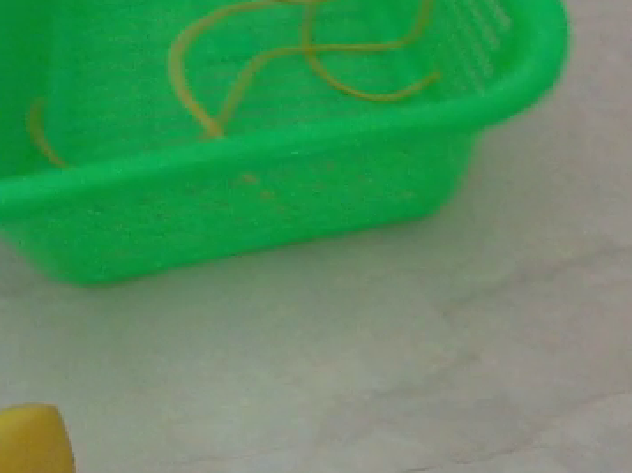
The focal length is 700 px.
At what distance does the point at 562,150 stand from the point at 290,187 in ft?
0.536

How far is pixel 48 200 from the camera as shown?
0.705ft

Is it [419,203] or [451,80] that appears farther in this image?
[451,80]

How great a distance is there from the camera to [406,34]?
0.385 metres

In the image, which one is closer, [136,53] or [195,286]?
[195,286]

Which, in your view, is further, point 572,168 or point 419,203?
point 572,168

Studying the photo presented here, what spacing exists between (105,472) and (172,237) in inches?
3.37

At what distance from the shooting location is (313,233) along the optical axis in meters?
0.299

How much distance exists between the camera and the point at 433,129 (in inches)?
8.76

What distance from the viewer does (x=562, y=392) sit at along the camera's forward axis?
0.865ft

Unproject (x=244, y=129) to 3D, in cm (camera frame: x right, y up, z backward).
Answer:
(-3.6, 5.5, -35.8)

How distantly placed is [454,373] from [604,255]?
0.092 meters

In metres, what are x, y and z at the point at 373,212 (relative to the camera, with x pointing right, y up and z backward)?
(0.025, 0.010, -0.293)

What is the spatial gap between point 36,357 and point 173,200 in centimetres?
9.7

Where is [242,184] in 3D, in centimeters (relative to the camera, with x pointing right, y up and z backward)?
(-2.5, 1.8, -24.3)

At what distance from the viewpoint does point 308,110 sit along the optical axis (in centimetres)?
36.4

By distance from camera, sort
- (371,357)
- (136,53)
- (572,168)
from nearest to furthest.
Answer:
(371,357), (572,168), (136,53)

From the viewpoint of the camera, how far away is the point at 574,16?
41.3 centimetres

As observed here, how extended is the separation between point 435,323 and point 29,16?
0.279 m

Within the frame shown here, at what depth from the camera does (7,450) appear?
0.089 metres

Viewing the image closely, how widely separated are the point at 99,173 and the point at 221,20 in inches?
9.02

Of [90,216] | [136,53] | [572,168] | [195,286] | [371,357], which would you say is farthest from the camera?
[136,53]

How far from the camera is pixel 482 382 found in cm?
26.9
